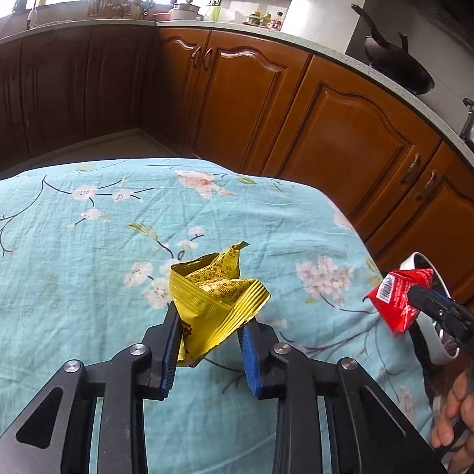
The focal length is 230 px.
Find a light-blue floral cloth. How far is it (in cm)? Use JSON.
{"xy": [47, 265], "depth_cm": 13.5}
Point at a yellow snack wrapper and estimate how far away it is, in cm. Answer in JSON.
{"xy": [213, 302], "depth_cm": 10.4}
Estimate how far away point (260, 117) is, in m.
0.670
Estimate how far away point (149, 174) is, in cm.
22.9
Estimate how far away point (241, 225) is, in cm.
21.3
